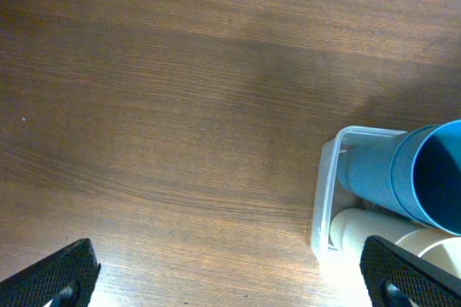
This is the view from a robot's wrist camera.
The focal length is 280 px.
Which way is the blue cup from the fingertips, left or right, and how far (inches)? Round it. Positive means right. +8
Teleop check — nudging the hand 3 in forward, would it still be short of the blue cup? Write 1 for yes and 0 for no. 1
